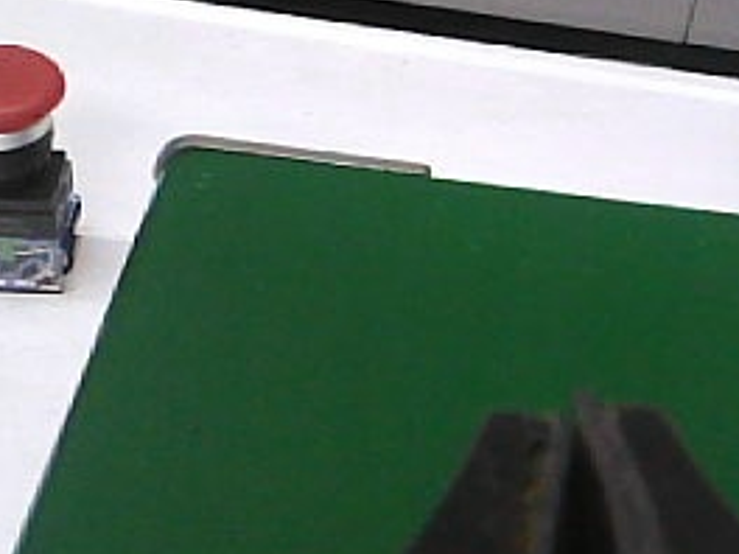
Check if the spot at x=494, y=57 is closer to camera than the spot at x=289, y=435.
No
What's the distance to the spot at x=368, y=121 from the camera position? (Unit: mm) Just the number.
545
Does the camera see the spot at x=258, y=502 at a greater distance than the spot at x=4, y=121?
No
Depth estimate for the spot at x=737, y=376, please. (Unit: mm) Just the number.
363
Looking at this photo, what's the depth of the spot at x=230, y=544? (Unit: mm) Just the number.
319
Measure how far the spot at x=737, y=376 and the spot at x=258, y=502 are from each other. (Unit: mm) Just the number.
131
